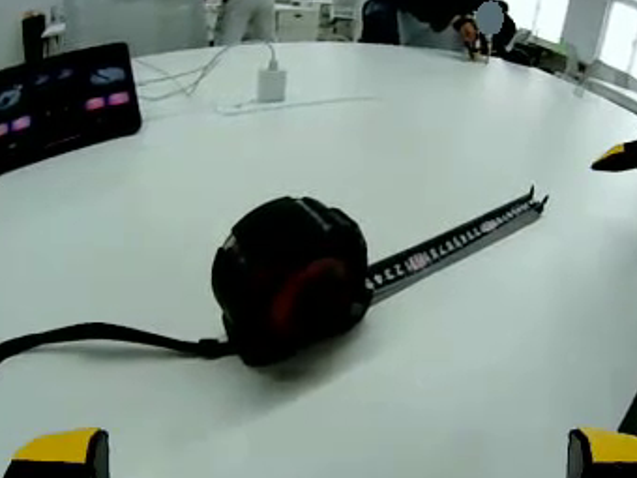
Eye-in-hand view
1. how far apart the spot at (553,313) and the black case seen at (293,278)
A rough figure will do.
22 cm
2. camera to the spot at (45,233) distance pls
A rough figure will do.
30 cm
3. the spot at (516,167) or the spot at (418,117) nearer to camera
The spot at (516,167)
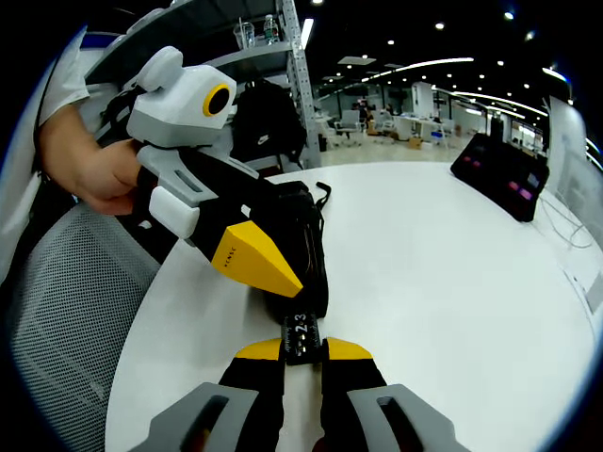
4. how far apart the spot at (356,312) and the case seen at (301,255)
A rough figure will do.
7 cm
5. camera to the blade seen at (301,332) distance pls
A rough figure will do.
11 cm
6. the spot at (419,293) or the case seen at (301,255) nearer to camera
The case seen at (301,255)
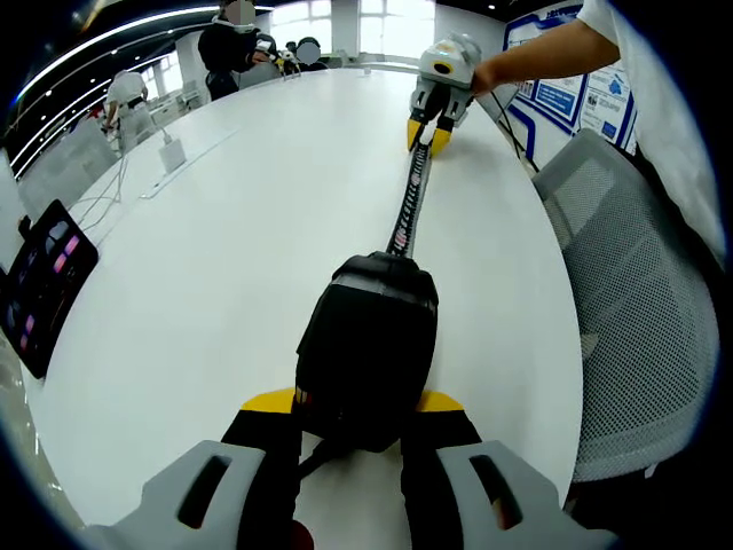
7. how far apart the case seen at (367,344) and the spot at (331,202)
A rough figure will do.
20 cm
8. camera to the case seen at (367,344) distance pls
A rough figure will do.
7 cm
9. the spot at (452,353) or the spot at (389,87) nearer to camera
The spot at (452,353)
